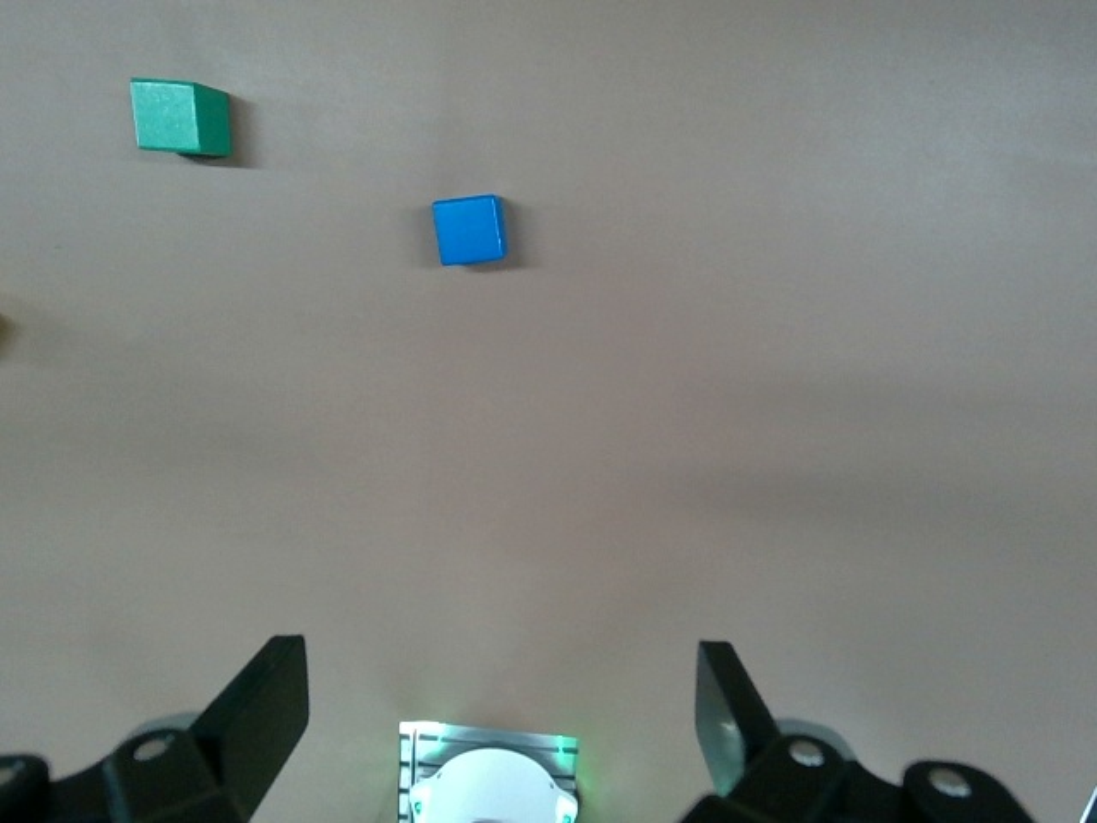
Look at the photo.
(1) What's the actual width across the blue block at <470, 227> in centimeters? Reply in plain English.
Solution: 5.2 cm or so.
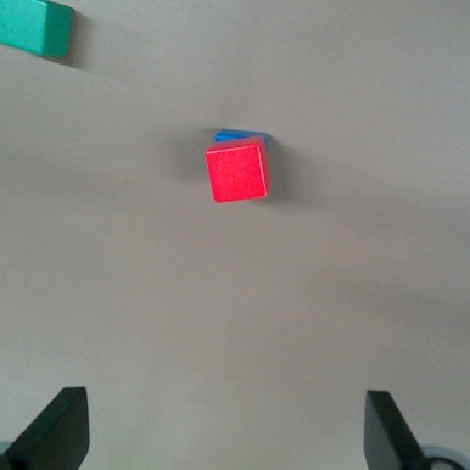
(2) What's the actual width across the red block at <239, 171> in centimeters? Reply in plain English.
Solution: 5.1 cm or so.
